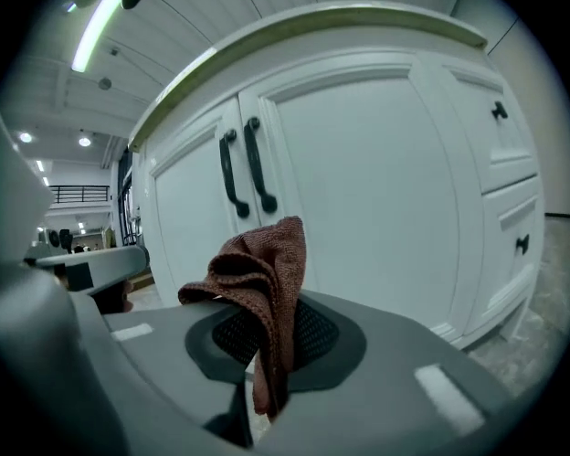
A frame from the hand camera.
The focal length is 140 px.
### Where in the image can you see any doors? It may not be in the frame, in which case answer 'n/a'.
(357, 184)

### How far into the scene is the cloth, counting from the camera? Reply in plain English. It may not be in the frame, in which case answer 'n/a'.
In this image, the depth of the cloth is roughly 8.1 cm.

